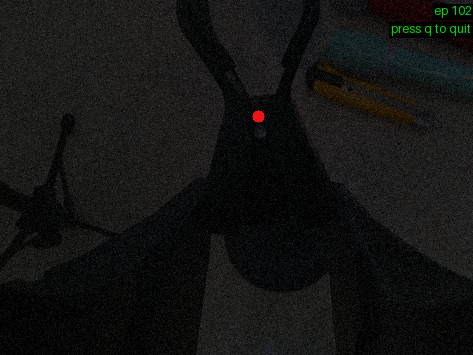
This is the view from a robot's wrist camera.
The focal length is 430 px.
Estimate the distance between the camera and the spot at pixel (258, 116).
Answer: The estimated depth of the spot at pixel (258, 116) from the camera is 12.1 centimeters.
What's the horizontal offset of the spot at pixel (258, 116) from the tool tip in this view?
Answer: With respect to the gripper tips, the lateral displacement of the spot at pixel (258, 116) is 0.2 centimeters left.
